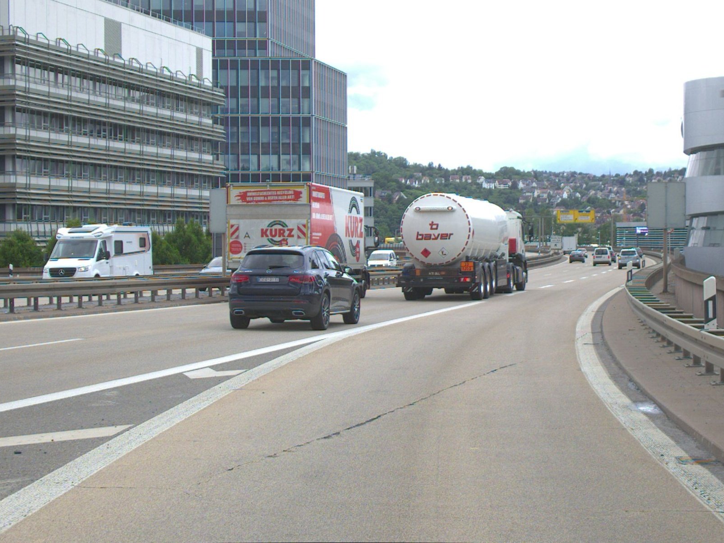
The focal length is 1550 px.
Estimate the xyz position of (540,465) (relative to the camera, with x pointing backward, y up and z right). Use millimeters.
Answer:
(-11606, -1437, 1328)

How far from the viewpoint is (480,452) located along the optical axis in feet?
40.3

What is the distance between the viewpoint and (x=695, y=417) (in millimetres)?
14554

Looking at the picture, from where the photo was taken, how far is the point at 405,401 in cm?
1632

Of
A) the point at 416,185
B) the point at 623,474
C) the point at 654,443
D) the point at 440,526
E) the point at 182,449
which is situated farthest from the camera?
the point at 416,185

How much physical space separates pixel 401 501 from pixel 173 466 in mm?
2051

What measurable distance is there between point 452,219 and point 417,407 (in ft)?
105

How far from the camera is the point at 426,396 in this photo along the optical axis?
16907 millimetres

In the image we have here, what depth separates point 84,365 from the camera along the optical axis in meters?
20.1

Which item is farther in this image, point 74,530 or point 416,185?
point 416,185

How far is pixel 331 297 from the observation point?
29498 mm

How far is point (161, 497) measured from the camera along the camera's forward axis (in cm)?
974

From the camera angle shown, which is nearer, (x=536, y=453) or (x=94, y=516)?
(x=94, y=516)

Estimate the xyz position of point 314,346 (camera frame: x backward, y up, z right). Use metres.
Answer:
(-24.79, -1.19, -0.75)

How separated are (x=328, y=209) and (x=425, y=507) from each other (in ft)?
118

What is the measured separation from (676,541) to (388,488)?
7.47 feet

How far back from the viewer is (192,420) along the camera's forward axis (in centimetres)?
1410

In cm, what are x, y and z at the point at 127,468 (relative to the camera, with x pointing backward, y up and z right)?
(-1100, -139, -166)

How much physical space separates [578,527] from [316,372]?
10866mm

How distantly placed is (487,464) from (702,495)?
5.90ft

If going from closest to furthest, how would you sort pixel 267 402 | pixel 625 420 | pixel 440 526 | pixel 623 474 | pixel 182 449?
pixel 440 526 → pixel 623 474 → pixel 182 449 → pixel 625 420 → pixel 267 402

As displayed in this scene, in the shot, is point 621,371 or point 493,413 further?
point 621,371

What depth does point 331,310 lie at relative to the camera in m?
29.5
